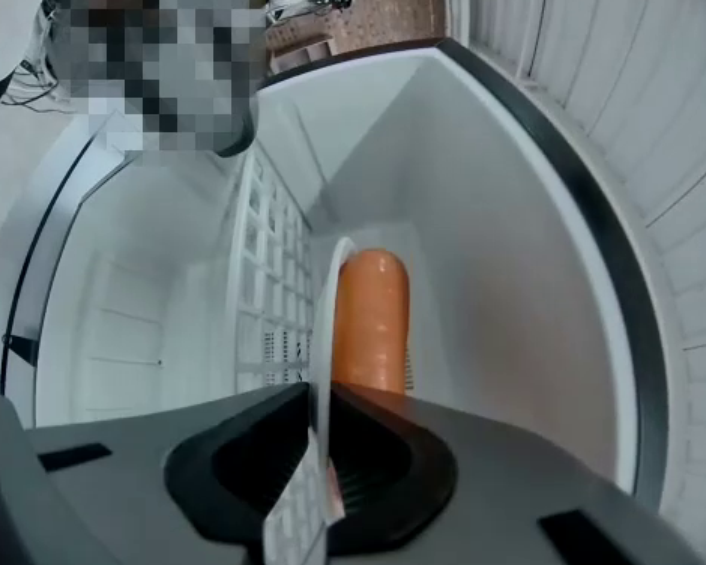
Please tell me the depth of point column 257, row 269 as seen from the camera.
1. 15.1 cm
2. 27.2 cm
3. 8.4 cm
1

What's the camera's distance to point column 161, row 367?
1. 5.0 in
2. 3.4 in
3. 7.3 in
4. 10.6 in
4

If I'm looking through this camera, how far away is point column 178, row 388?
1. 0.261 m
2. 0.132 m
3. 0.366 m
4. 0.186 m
1

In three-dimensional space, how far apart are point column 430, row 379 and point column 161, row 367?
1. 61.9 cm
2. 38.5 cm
2

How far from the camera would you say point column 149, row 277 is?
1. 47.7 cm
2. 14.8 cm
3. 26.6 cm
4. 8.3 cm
3

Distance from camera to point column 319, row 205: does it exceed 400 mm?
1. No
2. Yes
1

